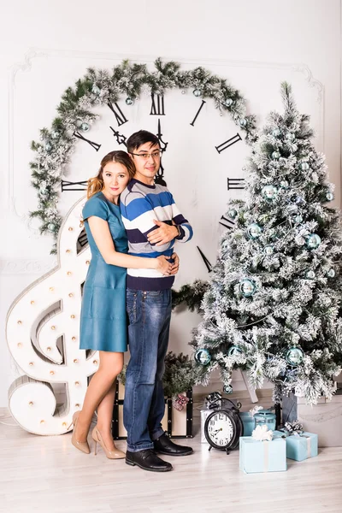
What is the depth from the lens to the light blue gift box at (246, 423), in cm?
309.2
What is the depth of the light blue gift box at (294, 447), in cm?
285.0
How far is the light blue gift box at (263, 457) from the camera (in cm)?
268.6
